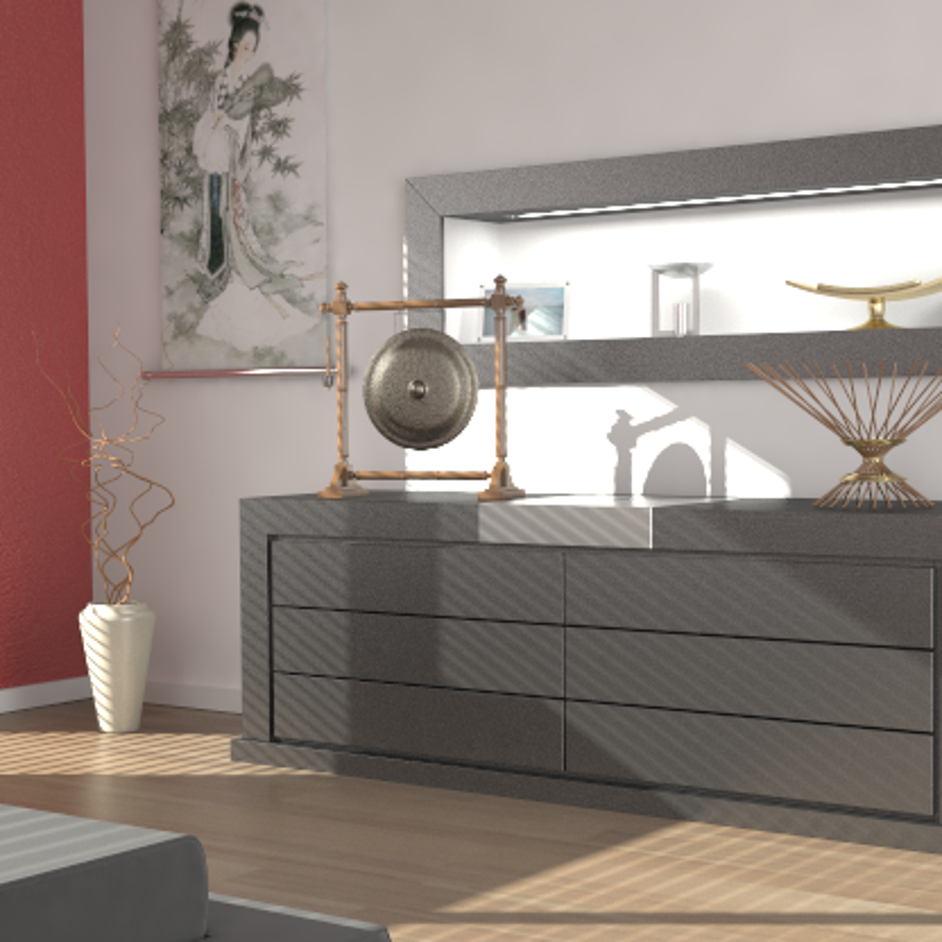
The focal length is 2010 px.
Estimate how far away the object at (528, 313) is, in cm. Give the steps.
Edges: (480, 315), (566, 315)
True size ≈ 21.0 cm
Size in pixels = 566 − 480 = 86 px
Depth = focal length × true size / size in pixels = 2010 × 21.0 / 86 = 490.8 cm
